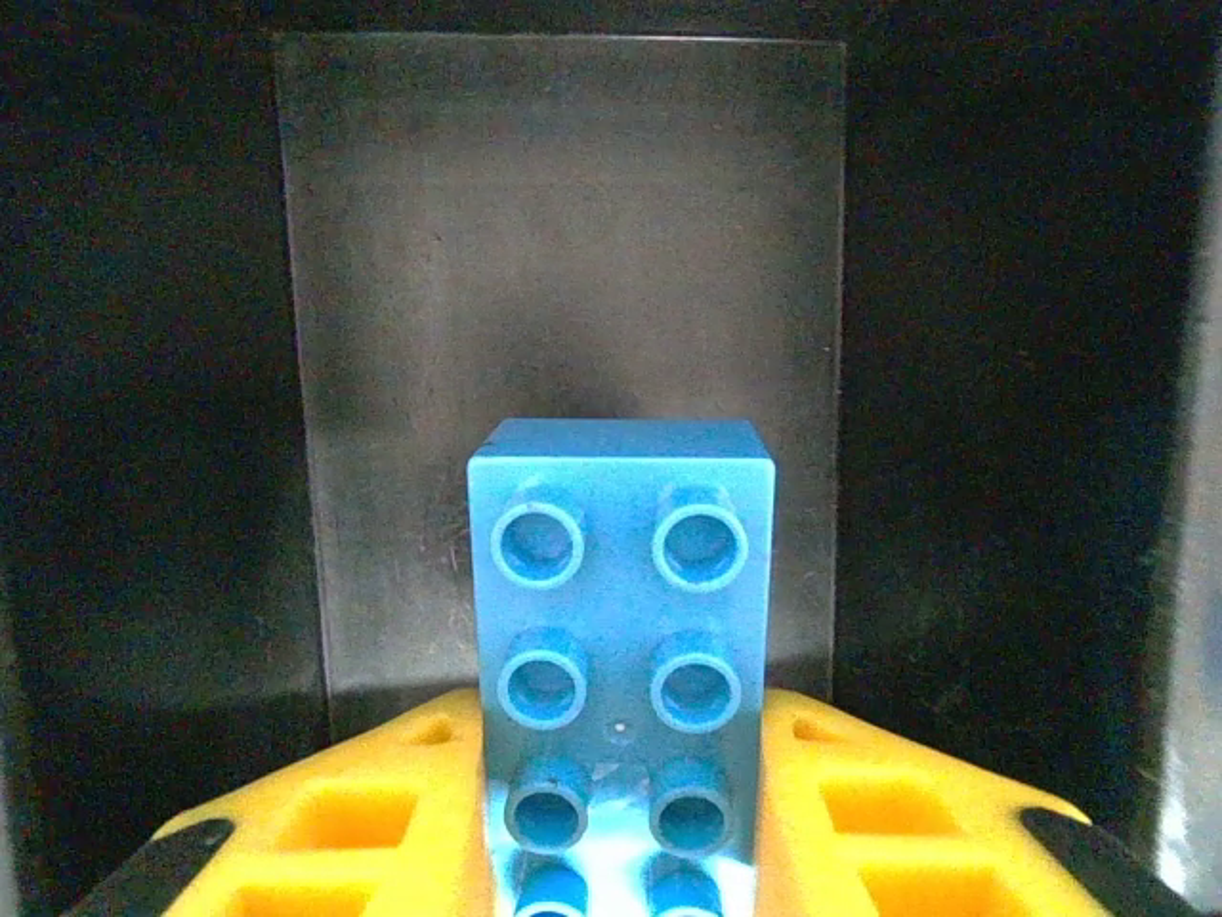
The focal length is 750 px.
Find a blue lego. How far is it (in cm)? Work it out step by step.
Pixel: (621, 533)
Opposite edges: (480, 668), (762, 668)
Span in the image = 762 - 480 = 282 px
True span ≈ 3.1 cm
Depth = focal length · true span / span in the image = 750 · 3.1 / 282 = 8.2 cm
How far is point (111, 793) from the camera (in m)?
0.08
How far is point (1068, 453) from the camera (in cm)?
8.2
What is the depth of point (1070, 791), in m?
0.08
